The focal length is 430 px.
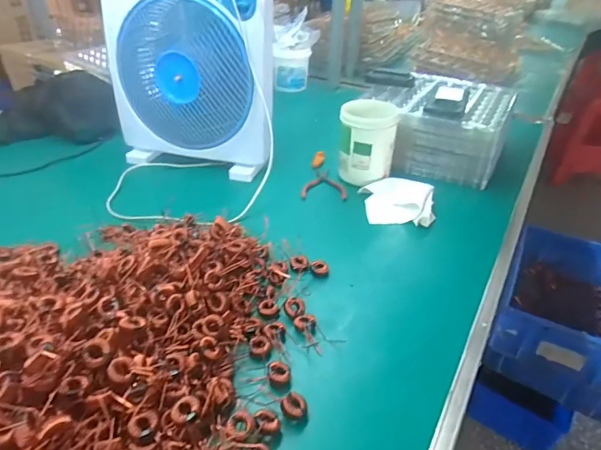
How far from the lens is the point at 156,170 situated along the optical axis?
0.858 m

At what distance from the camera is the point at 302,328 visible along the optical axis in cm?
51.9

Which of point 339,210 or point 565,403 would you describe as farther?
point 565,403

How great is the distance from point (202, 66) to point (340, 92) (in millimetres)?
640

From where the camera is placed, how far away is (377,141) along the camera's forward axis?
77.3 cm

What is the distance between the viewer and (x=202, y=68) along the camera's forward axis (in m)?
0.764

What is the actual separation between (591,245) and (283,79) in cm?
96.0

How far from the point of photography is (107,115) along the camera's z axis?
1005 millimetres

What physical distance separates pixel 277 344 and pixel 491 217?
44.6 cm

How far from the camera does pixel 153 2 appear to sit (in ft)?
2.453

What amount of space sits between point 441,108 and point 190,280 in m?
0.576

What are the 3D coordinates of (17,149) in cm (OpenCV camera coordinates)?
(-62.0, -16.5, 94.3)

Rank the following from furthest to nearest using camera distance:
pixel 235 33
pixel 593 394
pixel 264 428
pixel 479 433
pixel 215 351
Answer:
pixel 479 433
pixel 593 394
pixel 235 33
pixel 215 351
pixel 264 428

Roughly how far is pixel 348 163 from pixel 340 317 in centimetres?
34.2

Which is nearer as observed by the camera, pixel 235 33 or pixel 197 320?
pixel 197 320

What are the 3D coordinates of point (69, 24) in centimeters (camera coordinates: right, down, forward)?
(-79.7, -69.0, 148.4)

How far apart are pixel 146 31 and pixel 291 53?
533 mm

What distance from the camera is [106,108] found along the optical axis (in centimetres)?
101.1

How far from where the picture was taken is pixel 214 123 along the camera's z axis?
2.676 feet

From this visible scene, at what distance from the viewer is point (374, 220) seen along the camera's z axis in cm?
72.0

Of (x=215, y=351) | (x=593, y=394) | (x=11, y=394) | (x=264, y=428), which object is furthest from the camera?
(x=593, y=394)

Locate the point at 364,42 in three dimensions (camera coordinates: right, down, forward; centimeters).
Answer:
(20.5, -58.5, 138.0)

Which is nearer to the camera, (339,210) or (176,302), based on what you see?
(176,302)
